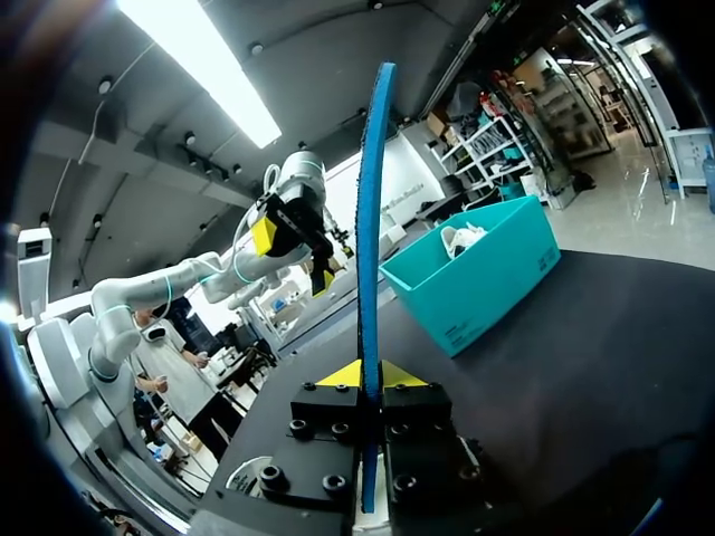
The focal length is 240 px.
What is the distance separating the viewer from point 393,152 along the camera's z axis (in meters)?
4.512

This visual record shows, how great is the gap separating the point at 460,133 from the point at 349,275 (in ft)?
9.887

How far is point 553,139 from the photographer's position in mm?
2037

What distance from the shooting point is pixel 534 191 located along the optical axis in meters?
2.542

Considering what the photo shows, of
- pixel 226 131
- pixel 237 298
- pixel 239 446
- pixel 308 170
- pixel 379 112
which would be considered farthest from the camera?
pixel 226 131

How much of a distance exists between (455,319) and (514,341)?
9.9cm

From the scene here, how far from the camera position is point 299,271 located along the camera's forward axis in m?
4.481

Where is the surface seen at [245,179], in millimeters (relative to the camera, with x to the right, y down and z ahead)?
(-2559, -1926, 3932)

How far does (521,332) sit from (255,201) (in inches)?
201.70

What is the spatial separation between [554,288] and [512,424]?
0.802 feet

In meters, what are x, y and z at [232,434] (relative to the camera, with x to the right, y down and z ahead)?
(-0.949, 1.086, 1.105)

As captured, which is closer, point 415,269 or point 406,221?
point 415,269

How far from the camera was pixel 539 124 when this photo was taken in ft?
6.551

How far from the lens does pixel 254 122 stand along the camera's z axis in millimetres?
1600

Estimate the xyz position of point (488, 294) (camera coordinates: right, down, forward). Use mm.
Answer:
(185, 31, 342)

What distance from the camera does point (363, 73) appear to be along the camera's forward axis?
286.1 centimetres

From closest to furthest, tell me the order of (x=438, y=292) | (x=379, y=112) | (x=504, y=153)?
(x=379, y=112)
(x=438, y=292)
(x=504, y=153)

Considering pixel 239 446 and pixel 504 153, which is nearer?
pixel 239 446

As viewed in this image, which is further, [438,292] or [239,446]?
[239,446]

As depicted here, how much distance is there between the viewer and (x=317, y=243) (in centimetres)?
34.2

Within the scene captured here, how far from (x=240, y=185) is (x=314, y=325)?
395.2cm

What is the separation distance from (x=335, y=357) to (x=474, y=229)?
51.8cm

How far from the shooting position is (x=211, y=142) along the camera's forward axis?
90.54 inches
